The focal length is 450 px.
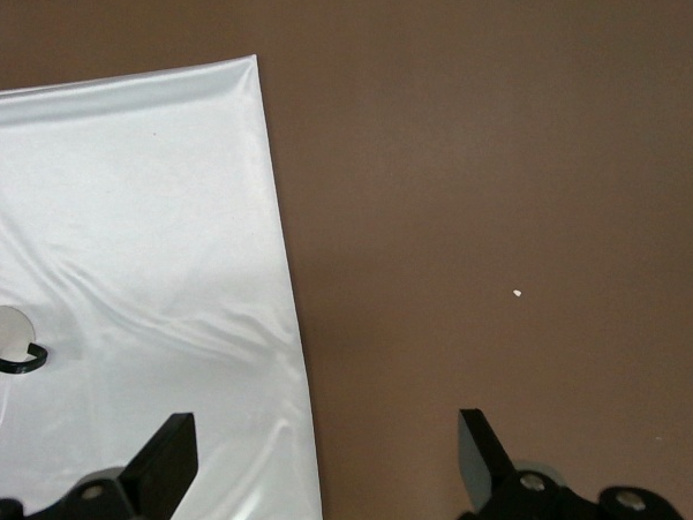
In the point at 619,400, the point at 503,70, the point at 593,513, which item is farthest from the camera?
the point at 619,400

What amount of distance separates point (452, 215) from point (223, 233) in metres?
0.30

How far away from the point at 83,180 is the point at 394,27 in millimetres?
454

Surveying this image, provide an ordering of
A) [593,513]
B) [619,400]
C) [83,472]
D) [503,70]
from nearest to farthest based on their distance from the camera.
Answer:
[593,513] < [503,70] < [619,400] < [83,472]

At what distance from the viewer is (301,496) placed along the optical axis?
636mm

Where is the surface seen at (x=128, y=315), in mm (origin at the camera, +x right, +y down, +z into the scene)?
(-299, 76, 617)

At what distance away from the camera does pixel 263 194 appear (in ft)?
1.93

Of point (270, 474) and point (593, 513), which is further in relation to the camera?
point (270, 474)

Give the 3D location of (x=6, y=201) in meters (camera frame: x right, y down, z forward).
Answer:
(-0.456, -0.079, 0.604)

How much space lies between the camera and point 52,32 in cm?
57.6

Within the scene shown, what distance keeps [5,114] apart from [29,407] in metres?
0.40

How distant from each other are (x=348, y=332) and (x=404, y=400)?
0.12m

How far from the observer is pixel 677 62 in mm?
546

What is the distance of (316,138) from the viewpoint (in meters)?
0.58

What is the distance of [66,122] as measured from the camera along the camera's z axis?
23.16 inches

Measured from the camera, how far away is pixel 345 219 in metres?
0.59

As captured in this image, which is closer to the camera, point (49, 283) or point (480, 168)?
point (480, 168)

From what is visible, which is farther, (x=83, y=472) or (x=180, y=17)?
(x=83, y=472)

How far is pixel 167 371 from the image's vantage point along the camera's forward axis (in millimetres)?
625

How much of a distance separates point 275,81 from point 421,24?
0.20 metres

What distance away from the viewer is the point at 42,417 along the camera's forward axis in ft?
2.10

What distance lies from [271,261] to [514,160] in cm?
34.5

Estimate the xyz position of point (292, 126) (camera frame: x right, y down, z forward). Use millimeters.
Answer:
(-70, -173, 578)
